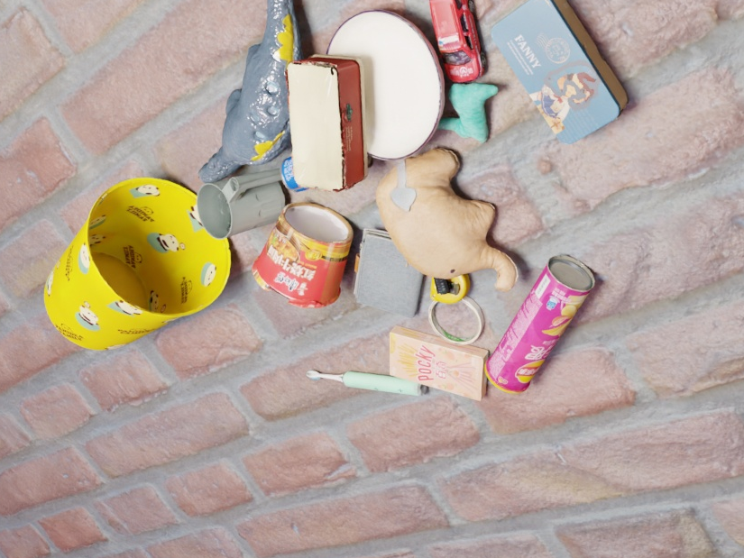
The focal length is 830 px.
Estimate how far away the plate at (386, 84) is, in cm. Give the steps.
Endpoints: (358, 13), (416, 152)
Real size ≈ 19.5 cm
Apparent size = √((416 - 358)² + (152 - 13)²) = 151 px
Depth = focal length · real size / apparent size = 830 · 19.5 / 151 = 107.2 cm
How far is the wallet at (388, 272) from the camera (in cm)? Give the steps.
Endpoints: (386, 232), (386, 312)
Real size ≈ 12.0 cm
Apparent size = 312 - 232 = 80 px
Depth = focal length · real size / apparent size = 830 · 12.0 / 80 = 124.5 cm
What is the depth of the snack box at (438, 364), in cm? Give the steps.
Endpoints: (388, 350), (485, 376)
Real size ≈ 15.4 cm
Apparent size = √((485 - 388)² + (376 - 350)²) = 100 px
Depth = focal length · real size / apparent size = 830 · 15.4 / 100 = 127.8 cm
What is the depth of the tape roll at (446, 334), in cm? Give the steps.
Endpoints: (428, 320), (485, 320)
Real size ≈ 8.5 cm
Apparent size = 485 - 428 = 57 px
Depth = focal length · real size / apparent size = 830 · 8.5 / 57 = 123.8 cm
